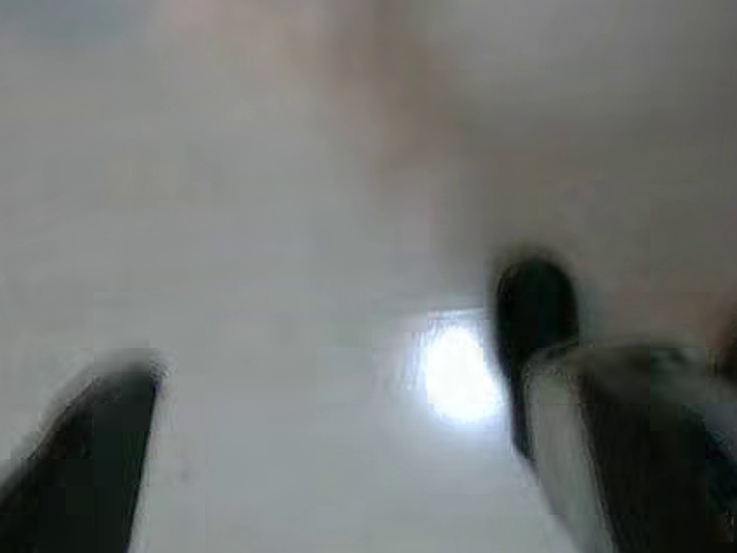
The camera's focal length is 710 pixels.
For this image, determine the depth of pixel [374, 253].
Answer: 0.690 meters.
Please report the distance between the lens and pixel [551, 333].
Answer: 0.648 meters.
What's the range from the camera to pixel [480, 286]?
Answer: 0.679 meters.
I want the depth gap: how far behind pixel [98, 487] is pixel [391, 406]?
Answer: 0.621 meters.
How far are pixel [551, 333] and pixel [13, 527] from each other?
Answer: 0.613 meters.
